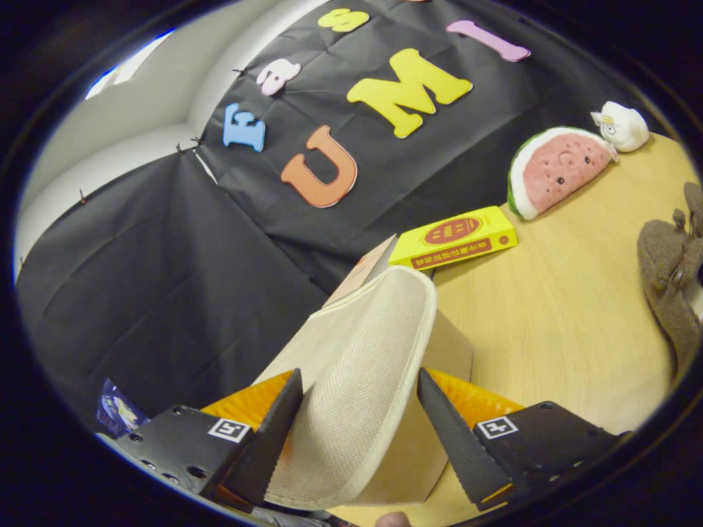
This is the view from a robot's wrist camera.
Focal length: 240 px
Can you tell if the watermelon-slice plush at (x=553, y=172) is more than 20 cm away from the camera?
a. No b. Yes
b

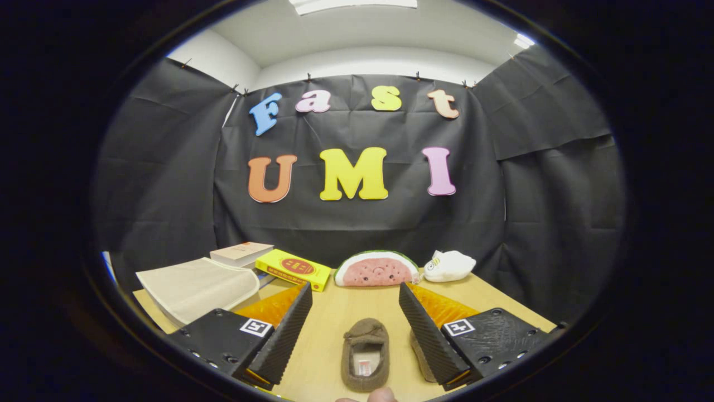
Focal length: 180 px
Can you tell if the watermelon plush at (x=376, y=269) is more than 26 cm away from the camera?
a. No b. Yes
b

